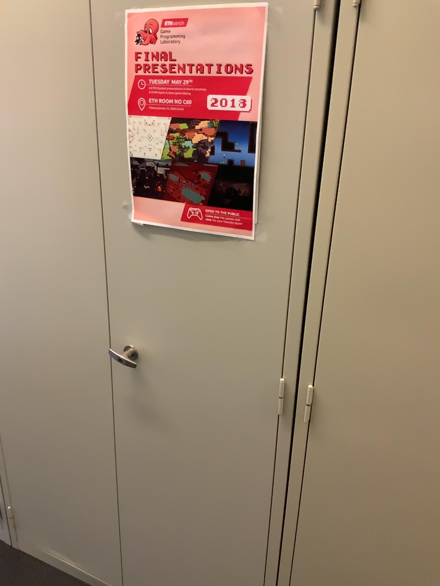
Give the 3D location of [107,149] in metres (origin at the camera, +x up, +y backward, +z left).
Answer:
(0.31, -1.09, 0.25)

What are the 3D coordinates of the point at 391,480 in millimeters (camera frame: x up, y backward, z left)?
(-410, -1032, -365)

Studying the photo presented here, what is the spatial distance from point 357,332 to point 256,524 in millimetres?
609

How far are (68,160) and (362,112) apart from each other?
673 mm

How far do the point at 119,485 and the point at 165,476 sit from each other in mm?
186

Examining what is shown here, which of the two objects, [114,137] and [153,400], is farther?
[153,400]

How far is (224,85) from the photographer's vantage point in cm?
92

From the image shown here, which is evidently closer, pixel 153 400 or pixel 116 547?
pixel 153 400

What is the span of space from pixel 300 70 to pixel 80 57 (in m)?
0.49

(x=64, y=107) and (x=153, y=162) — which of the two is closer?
(x=153, y=162)

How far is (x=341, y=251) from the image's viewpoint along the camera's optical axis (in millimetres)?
928

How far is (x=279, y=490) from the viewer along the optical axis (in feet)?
3.85

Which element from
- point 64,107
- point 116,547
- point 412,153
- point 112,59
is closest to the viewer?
point 412,153

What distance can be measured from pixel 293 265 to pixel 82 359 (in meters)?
0.68

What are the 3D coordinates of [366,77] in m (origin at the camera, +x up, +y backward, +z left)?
(0.35, -0.81, -0.25)

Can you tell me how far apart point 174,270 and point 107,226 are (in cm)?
20

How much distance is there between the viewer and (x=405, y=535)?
1059 millimetres

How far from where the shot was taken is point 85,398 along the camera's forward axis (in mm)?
1388

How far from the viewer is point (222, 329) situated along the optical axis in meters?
1.10

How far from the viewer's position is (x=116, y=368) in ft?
4.23

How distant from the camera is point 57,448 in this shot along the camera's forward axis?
1.52 m

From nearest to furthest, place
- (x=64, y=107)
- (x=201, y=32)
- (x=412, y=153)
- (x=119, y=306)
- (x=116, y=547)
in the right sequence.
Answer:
(x=412, y=153) < (x=201, y=32) < (x=64, y=107) < (x=119, y=306) < (x=116, y=547)

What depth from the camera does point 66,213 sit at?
120 centimetres
